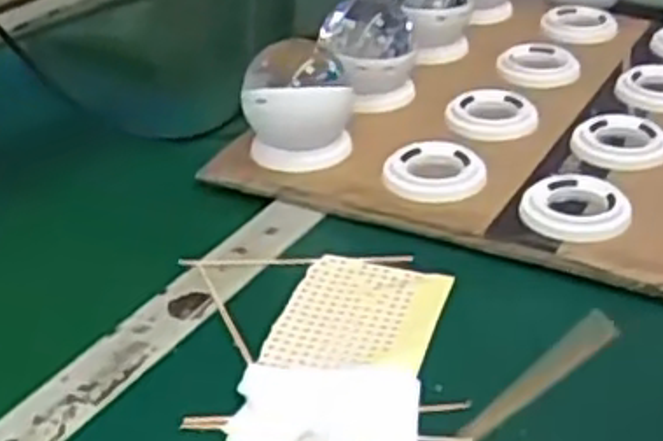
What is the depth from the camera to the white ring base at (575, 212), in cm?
67.2
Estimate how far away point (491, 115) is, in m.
0.776
